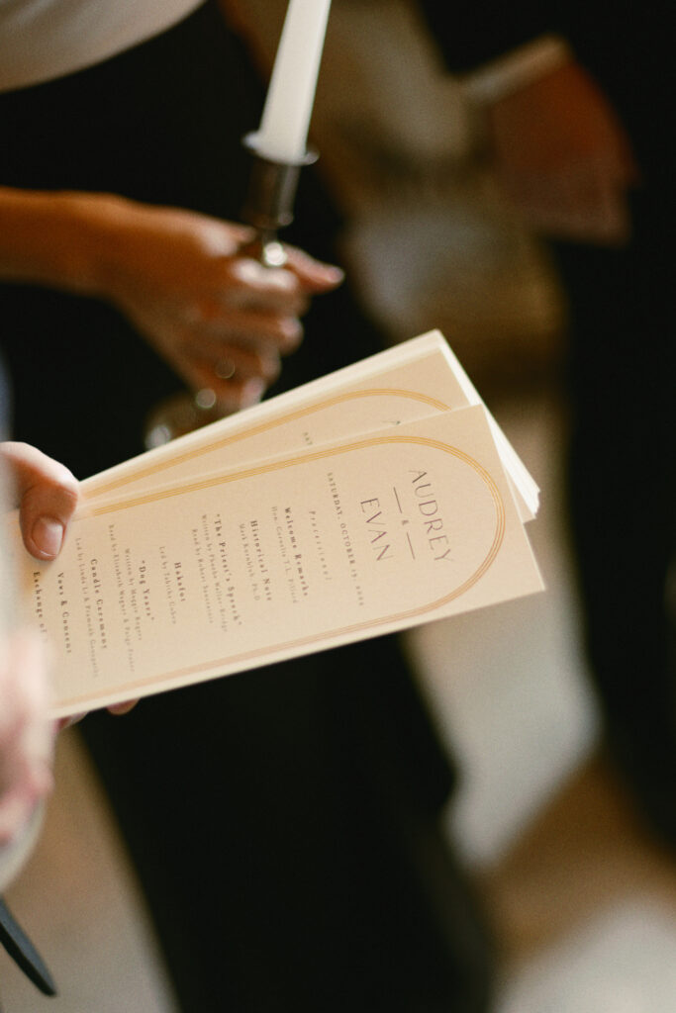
Question: The spot at 340,768 is further than the brass candlestick holder at 268,252 by how much (centimeters)? Format: JSON
Answer: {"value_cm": 12.1}

Question: Estimate how far from the lens the spot at 64,525 is. [centimeters] Format: JSON
Answer: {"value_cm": 44.6}

Question: Find the distance between the spot at 199,194 and the camera. [centimeters] Format: JSON
Answer: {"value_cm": 68.4}

Question: depth from camera for the spot at 648,16
[centimeters] Format: JSON
Answer: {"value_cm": 68.3}

Question: how far away is the spot at 199,194 from the brass candlestick holder at 268,252
[centimeters] Format: JSON
Answer: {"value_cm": 12.4}

Question: Next, the distance between the spot at 64,525 and the spot at 648,16. [centimeters] Format: JSON
Answer: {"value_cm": 48.6}

